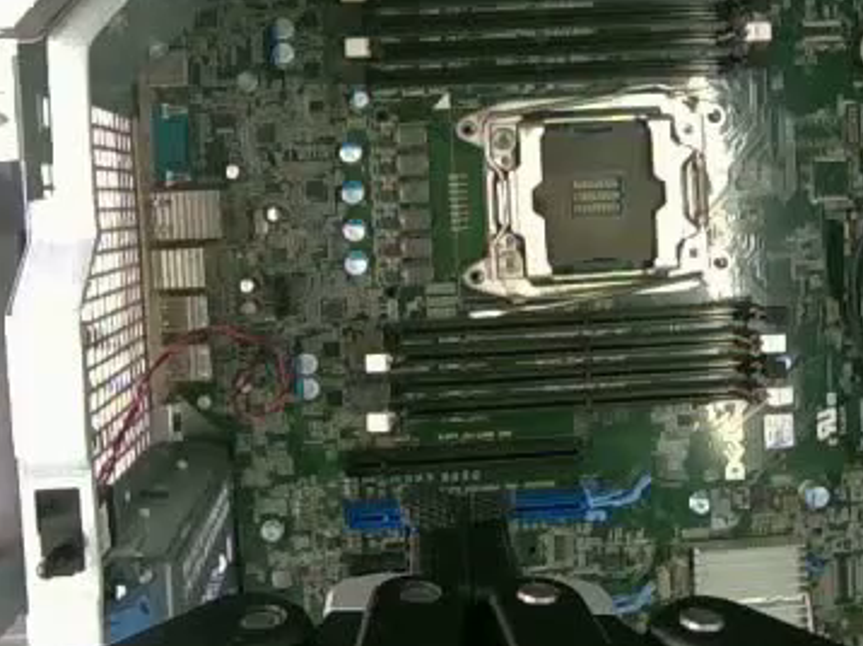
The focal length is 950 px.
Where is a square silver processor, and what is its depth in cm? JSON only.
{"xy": [599, 184], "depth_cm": 35.9}
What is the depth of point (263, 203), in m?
0.36
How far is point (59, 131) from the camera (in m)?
0.22
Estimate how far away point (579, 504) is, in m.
0.36
